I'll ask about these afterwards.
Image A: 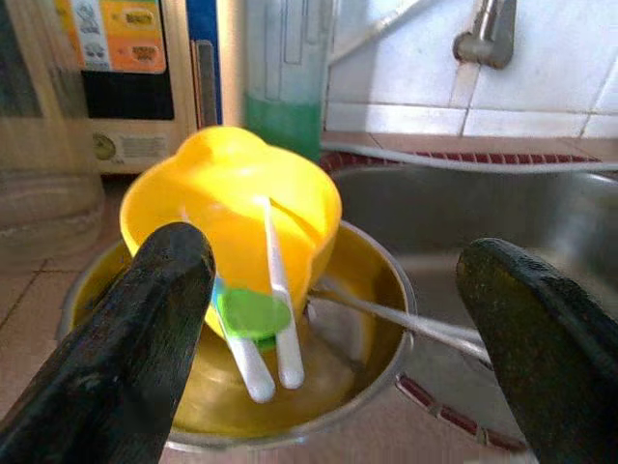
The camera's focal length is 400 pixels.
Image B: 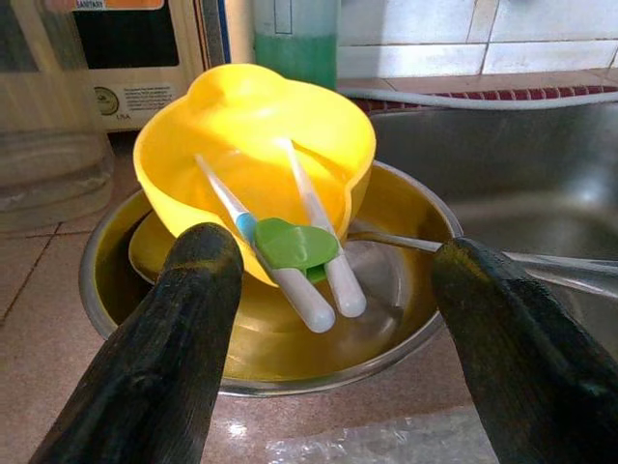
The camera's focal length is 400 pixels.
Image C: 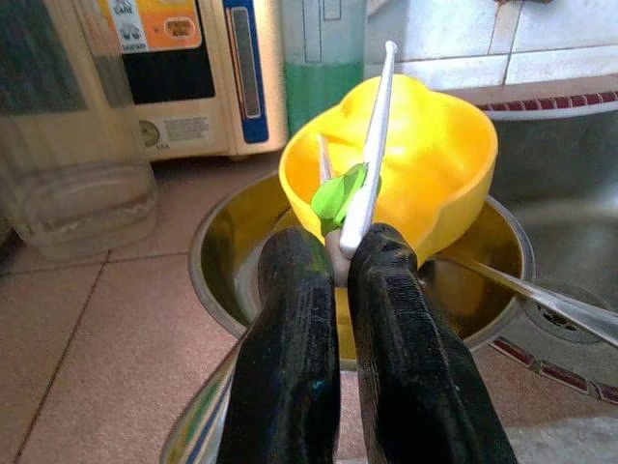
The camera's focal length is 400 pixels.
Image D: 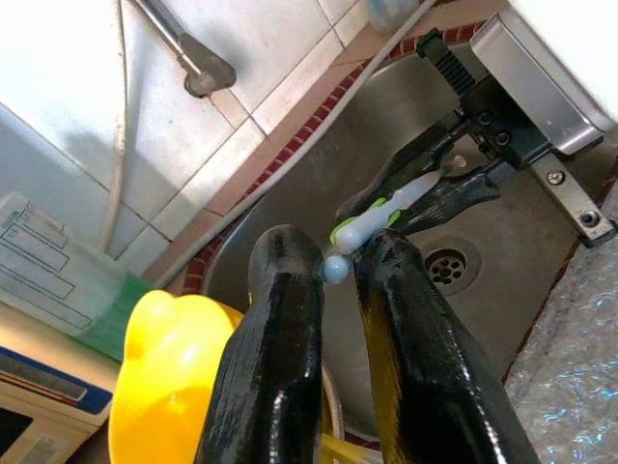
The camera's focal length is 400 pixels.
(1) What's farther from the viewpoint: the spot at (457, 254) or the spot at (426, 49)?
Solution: The spot at (457, 254) is deeper.
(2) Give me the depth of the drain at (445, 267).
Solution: It's about 45 centimetres away.
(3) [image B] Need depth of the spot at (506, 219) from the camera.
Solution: That's 51 centimetres.
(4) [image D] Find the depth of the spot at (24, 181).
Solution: Roughly 40 centimetres from the viewpoint.
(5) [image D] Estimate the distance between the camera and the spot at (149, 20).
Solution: The spot at (149, 20) sits about 41 centimetres away.
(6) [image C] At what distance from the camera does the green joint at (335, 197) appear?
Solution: That's 12 centimetres.
